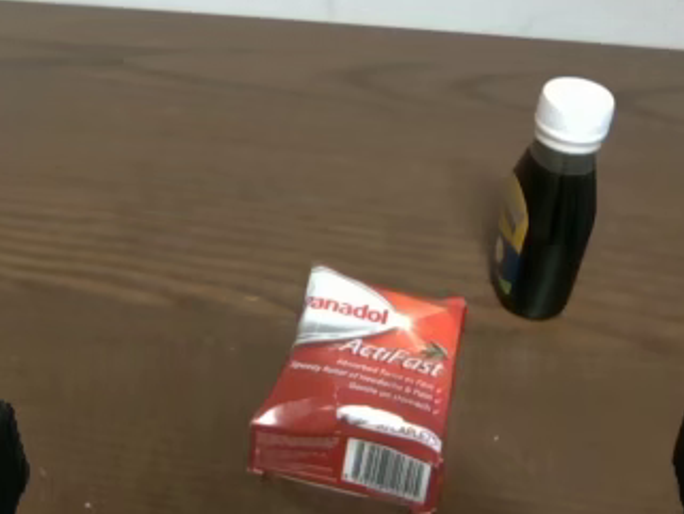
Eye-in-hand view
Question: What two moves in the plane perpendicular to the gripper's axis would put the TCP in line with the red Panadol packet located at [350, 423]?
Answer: Right 7 mm / down 107 mm.

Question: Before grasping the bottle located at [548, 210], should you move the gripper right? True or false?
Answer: True.

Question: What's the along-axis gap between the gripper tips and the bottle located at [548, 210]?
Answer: About 186 mm.

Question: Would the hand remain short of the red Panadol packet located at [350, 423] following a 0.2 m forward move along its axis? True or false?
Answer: False.

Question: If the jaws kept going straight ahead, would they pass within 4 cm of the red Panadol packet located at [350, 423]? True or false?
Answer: False.

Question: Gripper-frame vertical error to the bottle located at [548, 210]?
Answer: Down 64 mm.

